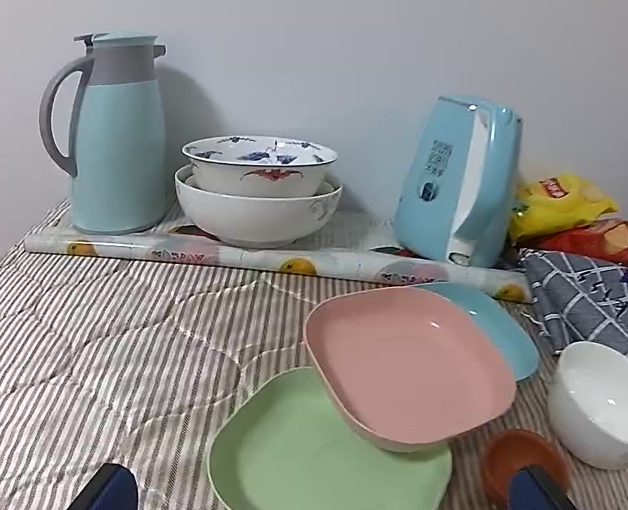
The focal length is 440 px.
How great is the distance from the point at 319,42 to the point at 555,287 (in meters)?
0.419

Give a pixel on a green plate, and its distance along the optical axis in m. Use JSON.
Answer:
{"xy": [324, 490], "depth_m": 0.259}

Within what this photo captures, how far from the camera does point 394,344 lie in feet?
1.108

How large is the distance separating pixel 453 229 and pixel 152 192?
14.23 inches

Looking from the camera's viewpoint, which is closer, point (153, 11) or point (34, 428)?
point (34, 428)

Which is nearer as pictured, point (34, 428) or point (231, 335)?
point (34, 428)

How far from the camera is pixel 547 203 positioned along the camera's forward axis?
56.0 cm

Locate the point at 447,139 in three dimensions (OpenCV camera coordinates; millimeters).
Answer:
(152, -138, 489)

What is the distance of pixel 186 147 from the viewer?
0.504 metres

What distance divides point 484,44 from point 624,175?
1.129 feet

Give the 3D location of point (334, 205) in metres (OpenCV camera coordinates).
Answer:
(0.022, -0.056, 0.499)

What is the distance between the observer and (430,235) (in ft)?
1.698

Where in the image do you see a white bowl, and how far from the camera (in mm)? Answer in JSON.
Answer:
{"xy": [609, 403], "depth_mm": 330}

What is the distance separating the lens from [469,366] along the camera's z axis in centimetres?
31.8

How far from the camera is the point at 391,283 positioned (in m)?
0.478

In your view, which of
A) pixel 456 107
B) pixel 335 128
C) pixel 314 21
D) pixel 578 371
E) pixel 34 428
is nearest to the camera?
pixel 34 428

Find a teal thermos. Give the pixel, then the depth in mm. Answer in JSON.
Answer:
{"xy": [115, 129], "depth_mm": 457}

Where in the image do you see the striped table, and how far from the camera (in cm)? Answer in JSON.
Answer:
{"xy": [43, 389], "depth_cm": 30.1}

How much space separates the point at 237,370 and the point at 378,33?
0.462 m

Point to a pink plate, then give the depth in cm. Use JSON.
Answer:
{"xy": [407, 371], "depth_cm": 31.7}

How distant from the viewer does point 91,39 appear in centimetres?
41.6

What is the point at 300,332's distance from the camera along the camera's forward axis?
1.311 ft

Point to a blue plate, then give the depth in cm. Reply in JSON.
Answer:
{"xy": [505, 320], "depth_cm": 41.7}
